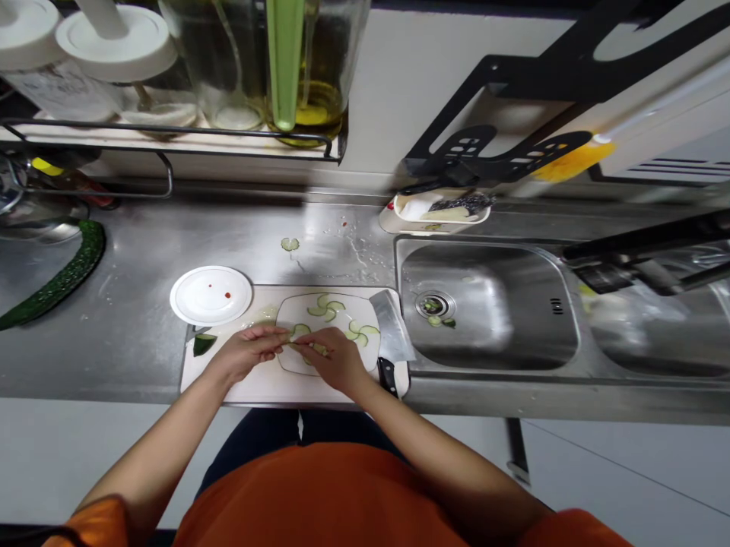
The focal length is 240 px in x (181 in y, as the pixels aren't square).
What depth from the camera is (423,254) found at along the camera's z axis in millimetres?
747

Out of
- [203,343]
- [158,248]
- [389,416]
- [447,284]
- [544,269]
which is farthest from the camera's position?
[447,284]

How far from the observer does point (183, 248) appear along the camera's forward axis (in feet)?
1.364

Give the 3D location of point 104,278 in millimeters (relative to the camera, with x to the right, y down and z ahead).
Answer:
(-502, 14, 350)

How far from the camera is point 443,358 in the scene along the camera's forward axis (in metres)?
0.712

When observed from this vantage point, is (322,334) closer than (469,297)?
Yes

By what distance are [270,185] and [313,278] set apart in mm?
275

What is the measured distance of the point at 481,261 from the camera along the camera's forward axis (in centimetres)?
76.7

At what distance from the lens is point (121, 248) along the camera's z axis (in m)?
0.372

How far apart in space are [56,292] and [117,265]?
11.0 cm

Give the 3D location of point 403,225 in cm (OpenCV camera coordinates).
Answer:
(7.1, -13.0, 53.1)

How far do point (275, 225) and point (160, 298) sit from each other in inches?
11.93

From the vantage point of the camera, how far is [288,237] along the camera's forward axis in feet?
1.583

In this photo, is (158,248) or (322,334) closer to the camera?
(322,334)

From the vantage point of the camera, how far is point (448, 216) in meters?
0.512

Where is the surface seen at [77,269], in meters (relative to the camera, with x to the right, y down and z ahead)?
(-0.520, -0.007, 0.314)

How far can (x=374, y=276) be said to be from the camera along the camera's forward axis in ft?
1.689

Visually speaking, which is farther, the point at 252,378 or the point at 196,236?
the point at 196,236

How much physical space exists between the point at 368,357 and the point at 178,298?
36.9 centimetres

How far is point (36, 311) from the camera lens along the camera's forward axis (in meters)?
0.284

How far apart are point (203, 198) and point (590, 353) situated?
910 millimetres

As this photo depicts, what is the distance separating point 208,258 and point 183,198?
0.191 meters

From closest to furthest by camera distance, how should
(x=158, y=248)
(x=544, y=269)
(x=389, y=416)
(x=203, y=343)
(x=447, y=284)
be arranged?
(x=389, y=416)
(x=203, y=343)
(x=158, y=248)
(x=544, y=269)
(x=447, y=284)
